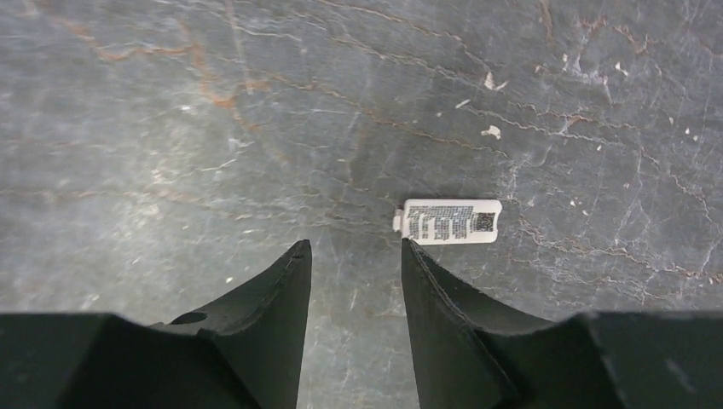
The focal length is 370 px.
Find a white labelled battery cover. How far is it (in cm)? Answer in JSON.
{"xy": [435, 221], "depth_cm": 19.1}
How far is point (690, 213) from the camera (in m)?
0.22
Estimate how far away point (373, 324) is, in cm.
20.5
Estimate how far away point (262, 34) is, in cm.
16.4
